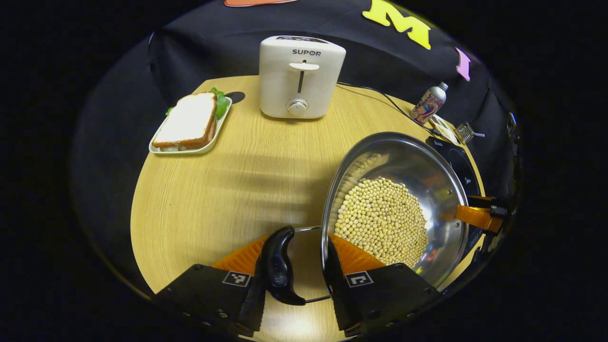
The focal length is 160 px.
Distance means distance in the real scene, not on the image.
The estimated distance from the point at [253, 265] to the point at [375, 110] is 384 mm.
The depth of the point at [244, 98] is 252 mm.
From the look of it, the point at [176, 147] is 158 mm from the camera.
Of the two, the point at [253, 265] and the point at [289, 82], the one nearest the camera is the point at [253, 265].
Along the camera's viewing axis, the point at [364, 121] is 268 mm out.
